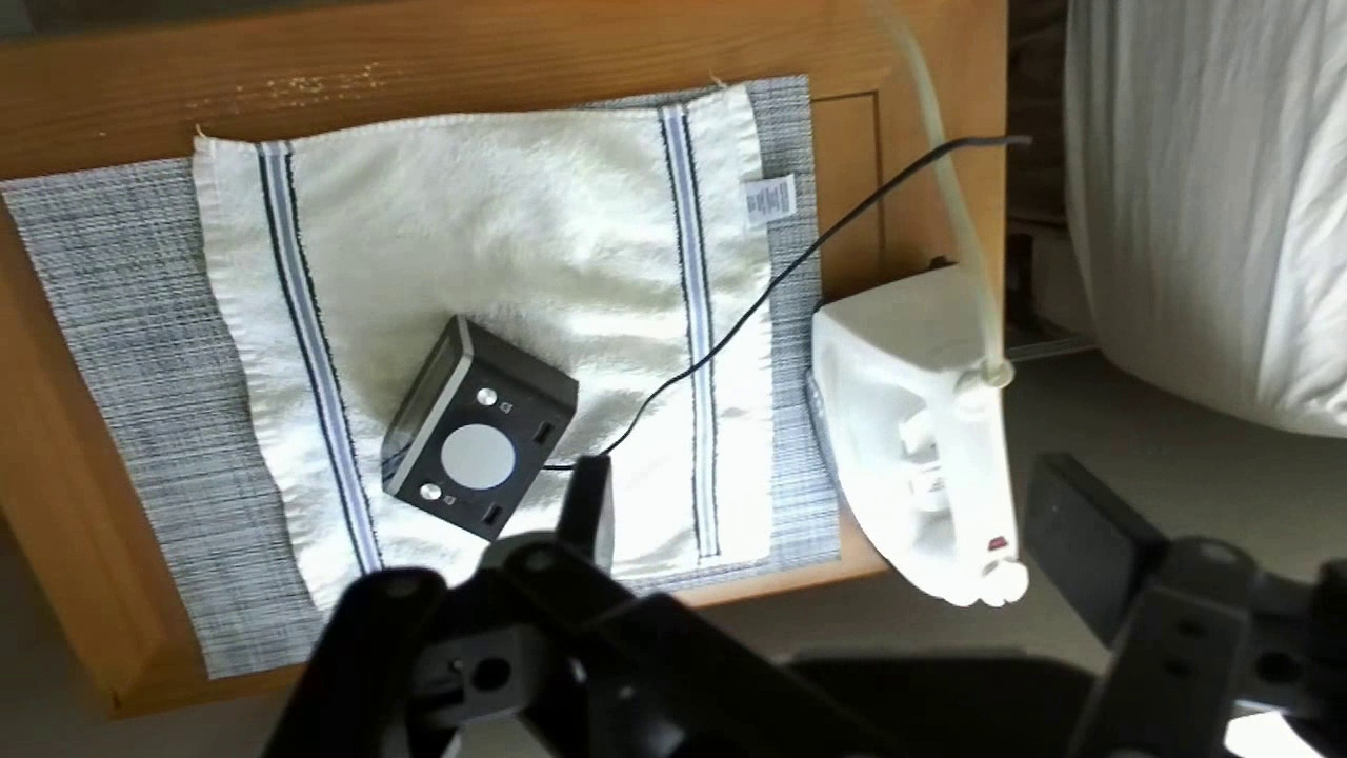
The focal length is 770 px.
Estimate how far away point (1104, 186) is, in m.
0.76
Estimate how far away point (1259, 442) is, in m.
0.78
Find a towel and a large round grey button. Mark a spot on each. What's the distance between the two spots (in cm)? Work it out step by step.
Towel: pixel (554, 224), depth ≈ 44.8 cm
Large round grey button: pixel (475, 454), depth ≈ 42.0 cm
Offset across the image ≈ 13.6 cm
Depth offset = 44.8 − 42.0 = 2.8 cm
Straight-line distance = √(offset across the image² + depth offset²) = √(13.6² + 2.8²) = 13.9 cm
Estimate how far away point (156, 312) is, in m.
0.44
